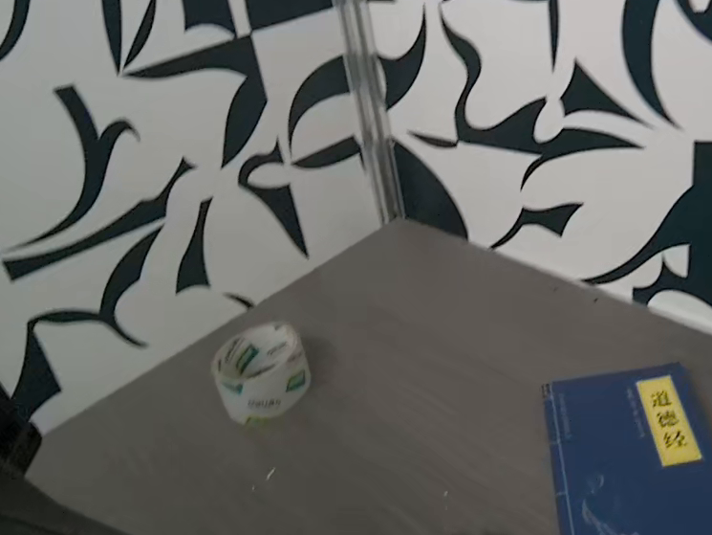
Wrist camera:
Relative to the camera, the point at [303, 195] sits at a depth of 93.8 centimetres.
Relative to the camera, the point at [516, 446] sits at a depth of 55.6 centimetres.
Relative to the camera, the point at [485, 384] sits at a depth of 62.9 centimetres.
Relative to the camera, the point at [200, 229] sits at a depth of 86.6 centimetres.
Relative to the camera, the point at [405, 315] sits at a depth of 76.0 centimetres.
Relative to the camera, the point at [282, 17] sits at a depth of 84.1 centimetres.
